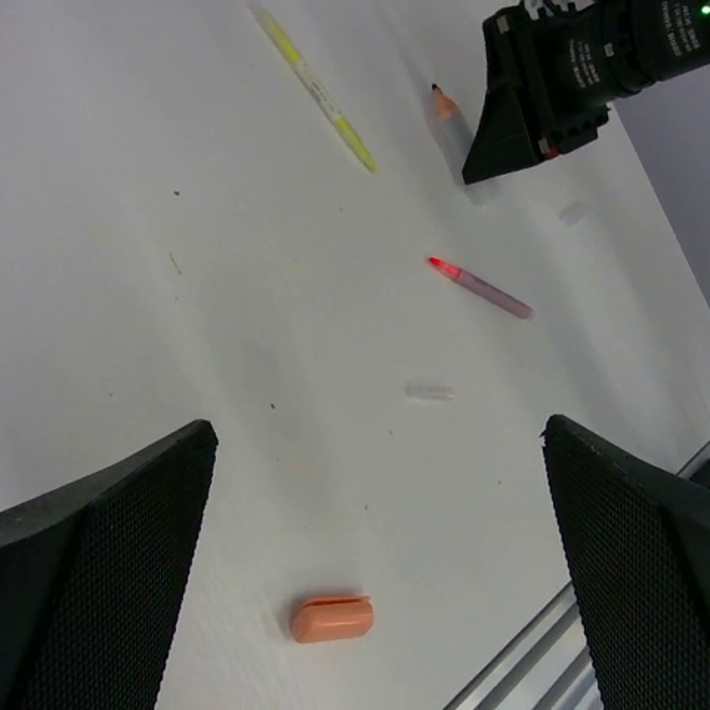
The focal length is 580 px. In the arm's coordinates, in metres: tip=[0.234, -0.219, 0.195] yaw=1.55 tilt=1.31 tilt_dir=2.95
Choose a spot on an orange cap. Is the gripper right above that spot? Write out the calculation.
Orange cap: pixel (332, 617)
Going straight down, the gripper lands at: (179, 507)
Gap right in the picture ≈ 0.081 m
Gap up in the picture ≈ -0.053 m
Picture right, in the arm's axes = (cos(yaw), sin(yaw)) = (cos(1.55), sin(1.55)) = (0.021, 1.000)
Picture up, in the arm's axes = (-sin(yaw), cos(yaw)) = (-1.000, 0.021)
Move = gap right × picture right + gap up × picture up = 0.081 × (0.021, 1.000) + (-0.053) × (-1.000, 0.021) = (0.055, 0.080) m
Target = tip + move = (0.234, -0.219) + (0.055, 0.080) = (0.289, -0.139) m
Length of the move = √(0.055² + 0.080²) = 0.097 m
Lined up (within 0.02 m)? 0.097 ≥ 0.02, so no
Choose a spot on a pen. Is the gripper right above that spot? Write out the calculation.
Pen: pixel (466, 280)
Going straight down, the gripper lands at: (179, 507)
Gap right in the picture ≈ 0.192 m
Gap up in the picture ≈ 0.182 m
Picture right, in the arm's axes = (cos(yaw), sin(yaw)) = (cos(1.55), sin(1.55)) = (0.021, 1.000)
Picture up, in the arm's axes = (-sin(yaw), cos(yaw)) = (-1.000, 0.021)
Move = gap right × picture right + gap up × picture up = 0.192 × (0.021, 1.000) + 0.182 × (-1.000, 0.021) = (-0.178, 0.196) m
Target = tip + move = (0.234, -0.219) + (-0.178, 0.196) = (0.056, -0.023) m
Length of the move = √((-0.178)² + 0.196²) = 0.265 m
Lined up (within 0.02 m)? 0.265 ≥ 0.02, so no
